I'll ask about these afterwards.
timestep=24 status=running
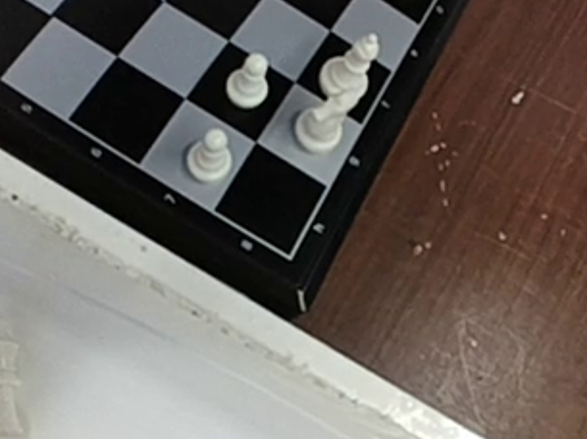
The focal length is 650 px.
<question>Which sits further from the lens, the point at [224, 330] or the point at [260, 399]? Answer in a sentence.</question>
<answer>Of the point at [260, 399] and the point at [224, 330], the more remote from the camera is the point at [260, 399].</answer>
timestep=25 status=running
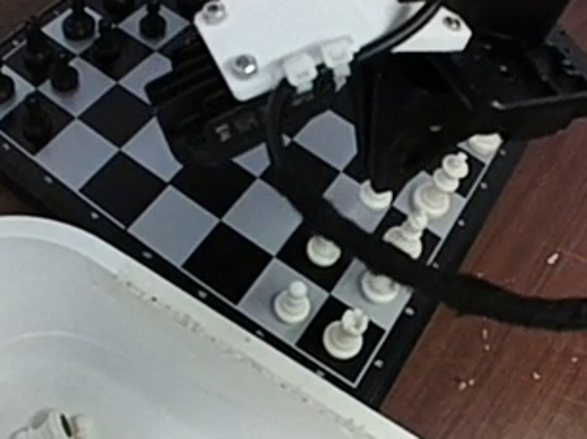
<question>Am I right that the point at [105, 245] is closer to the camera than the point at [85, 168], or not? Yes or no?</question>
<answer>yes</answer>
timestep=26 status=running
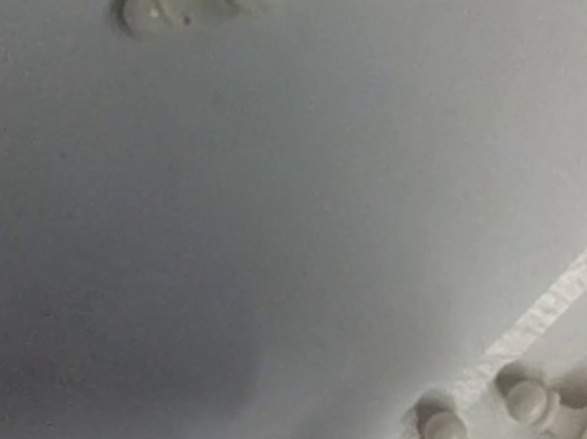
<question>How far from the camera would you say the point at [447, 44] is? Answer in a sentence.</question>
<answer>Seen from the camera, the point at [447, 44] lies at a depth of 9.9 centimeters.</answer>
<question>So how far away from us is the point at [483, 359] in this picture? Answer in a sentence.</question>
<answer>From the viewpoint of this photo, the point at [483, 359] is 11.5 centimeters away.</answer>
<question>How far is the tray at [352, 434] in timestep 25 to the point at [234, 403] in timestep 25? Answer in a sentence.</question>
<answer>A straight line from the tray at [352, 434] in timestep 25 to the point at [234, 403] in timestep 25 would be 5.2 centimeters long.</answer>
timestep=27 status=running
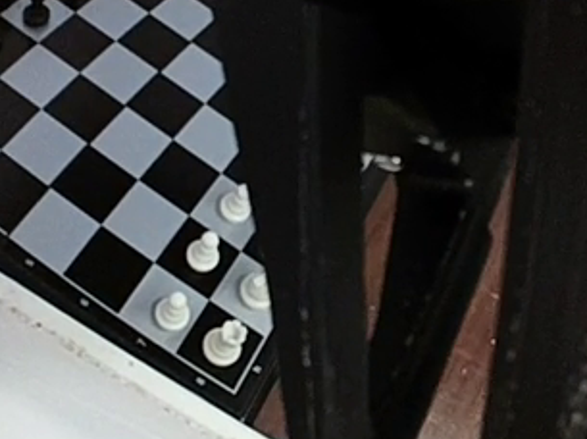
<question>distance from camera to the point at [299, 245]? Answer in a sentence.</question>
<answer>Judging by eye, the point at [299, 245] is 8.2 centimeters from the camera.</answer>
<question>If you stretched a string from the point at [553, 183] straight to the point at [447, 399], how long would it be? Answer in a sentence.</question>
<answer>A string stretched from the point at [553, 183] to the point at [447, 399] would measure 30.9 centimeters.</answer>
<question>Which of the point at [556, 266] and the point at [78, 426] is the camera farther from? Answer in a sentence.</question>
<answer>Of the point at [556, 266] and the point at [78, 426], the more distant from the viewpoint is the point at [78, 426].</answer>
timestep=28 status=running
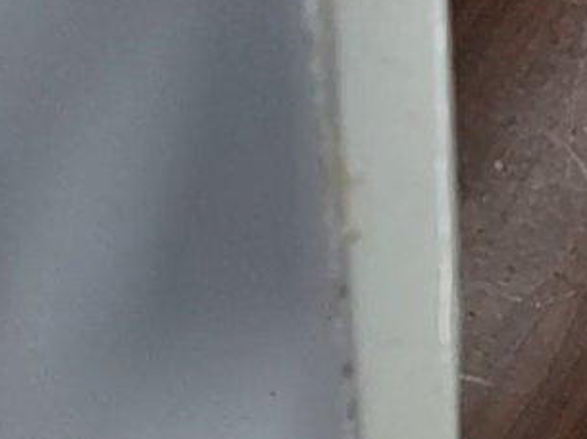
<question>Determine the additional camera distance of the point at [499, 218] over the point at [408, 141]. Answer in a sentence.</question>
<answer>The range offset of the point at [499, 218] beyond the point at [408, 141] is 10.9 centimeters.</answer>
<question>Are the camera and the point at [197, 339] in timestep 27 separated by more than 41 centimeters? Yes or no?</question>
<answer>no</answer>
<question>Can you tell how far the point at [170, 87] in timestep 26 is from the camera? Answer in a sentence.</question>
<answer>The point at [170, 87] in timestep 26 sits 10.4 centimeters from the camera.</answer>
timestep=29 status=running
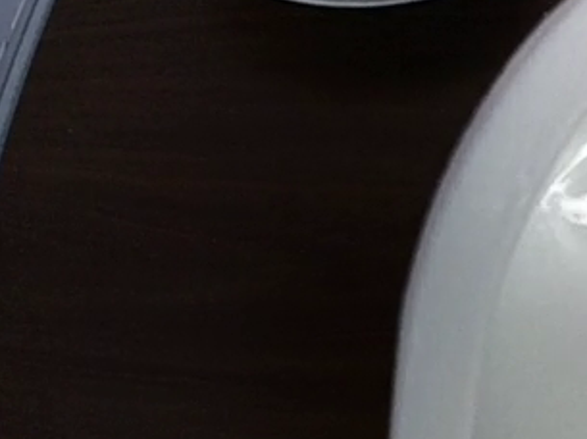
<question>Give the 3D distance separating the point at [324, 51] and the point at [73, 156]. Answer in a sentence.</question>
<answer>The real-world distance between the point at [324, 51] and the point at [73, 156] is approximately 13.4 centimeters.</answer>
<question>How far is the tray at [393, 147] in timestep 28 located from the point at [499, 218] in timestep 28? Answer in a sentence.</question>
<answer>The tray at [393, 147] in timestep 28 and the point at [499, 218] in timestep 28 are 11.7 centimeters apart.</answer>
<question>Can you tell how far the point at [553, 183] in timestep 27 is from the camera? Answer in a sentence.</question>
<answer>The z-distance from the camera to the point at [553, 183] in timestep 27 is 5.8 centimeters.</answer>
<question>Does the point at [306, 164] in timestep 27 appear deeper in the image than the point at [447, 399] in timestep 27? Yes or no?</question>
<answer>no</answer>
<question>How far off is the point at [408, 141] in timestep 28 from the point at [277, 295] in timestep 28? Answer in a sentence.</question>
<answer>The straight-line distance between the point at [277, 295] in timestep 28 and the point at [408, 141] in timestep 28 is 11.5 centimeters.</answer>
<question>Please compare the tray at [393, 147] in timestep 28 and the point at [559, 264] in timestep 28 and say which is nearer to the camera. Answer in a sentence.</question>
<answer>Between the tray at [393, 147] in timestep 28 and the point at [559, 264] in timestep 28, the one more in the foreground is the tray at [393, 147] in timestep 28.</answer>
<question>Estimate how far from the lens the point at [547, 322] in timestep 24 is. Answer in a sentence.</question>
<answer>The photo places the point at [547, 322] in timestep 24 at a depth of 27.3 centimeters.</answer>
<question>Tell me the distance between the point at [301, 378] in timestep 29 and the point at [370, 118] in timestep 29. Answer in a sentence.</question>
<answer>Going straight from the point at [301, 378] in timestep 29 to the point at [370, 118] in timestep 29 covers 11.9 centimeters.</answer>
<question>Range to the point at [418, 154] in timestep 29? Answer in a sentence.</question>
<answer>The z-distance from the camera to the point at [418, 154] in timestep 29 is 27.8 centimeters.</answer>
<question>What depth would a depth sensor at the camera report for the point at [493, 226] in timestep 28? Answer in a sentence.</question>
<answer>The point at [493, 226] in timestep 28 lies at roughly 15.6 centimeters from the camera.</answer>
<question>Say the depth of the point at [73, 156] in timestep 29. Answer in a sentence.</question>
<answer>The camera depth at the point at [73, 156] in timestep 29 is 31.1 centimeters.</answer>
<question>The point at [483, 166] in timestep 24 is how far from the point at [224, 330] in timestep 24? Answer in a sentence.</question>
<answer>The point at [483, 166] in timestep 24 lies at a distance from the point at [224, 330] in timestep 24 of about 17.8 centimeters.</answer>
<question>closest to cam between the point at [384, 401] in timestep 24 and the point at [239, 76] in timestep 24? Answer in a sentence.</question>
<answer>In the depth comparison of the point at [384, 401] in timestep 24 and the point at [239, 76] in timestep 24, the closer one is the point at [384, 401] in timestep 24.</answer>
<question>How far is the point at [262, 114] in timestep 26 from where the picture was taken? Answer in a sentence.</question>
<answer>The depth of the point at [262, 114] in timestep 26 is 10.4 centimeters.</answer>
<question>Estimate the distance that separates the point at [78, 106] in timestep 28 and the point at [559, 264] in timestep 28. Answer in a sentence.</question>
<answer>The point at [559, 264] in timestep 28 lies at a distance from the point at [78, 106] in timestep 28 of about 12.8 centimeters.</answer>
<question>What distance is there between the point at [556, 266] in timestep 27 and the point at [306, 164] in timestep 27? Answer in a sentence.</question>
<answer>The direct distance between the point at [556, 266] in timestep 27 and the point at [306, 164] in timestep 27 works out to 3.5 centimeters.</answer>
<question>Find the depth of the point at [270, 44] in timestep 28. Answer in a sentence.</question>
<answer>Looking through the camera, the point at [270, 44] in timestep 28 is about 14.5 centimeters away.</answer>
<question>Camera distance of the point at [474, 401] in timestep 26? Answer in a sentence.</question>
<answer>Seen from the camera, the point at [474, 401] in timestep 26 lies at a depth of 11.7 centimeters.</answer>
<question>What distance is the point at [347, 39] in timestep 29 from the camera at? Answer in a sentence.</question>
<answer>The point at [347, 39] in timestep 29 is at a depth of 30.8 centimeters.</answer>
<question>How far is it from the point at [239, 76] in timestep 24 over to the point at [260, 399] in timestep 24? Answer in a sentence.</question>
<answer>The estimated distance from the point at [260, 399] in timestep 24 to the point at [239, 76] in timestep 24 is 11.7 centimeters.</answer>
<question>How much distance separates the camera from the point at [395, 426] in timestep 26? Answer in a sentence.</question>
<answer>Relative to the camera, the point at [395, 426] in timestep 26 sits at a depth of 12.0 centimeters.</answer>
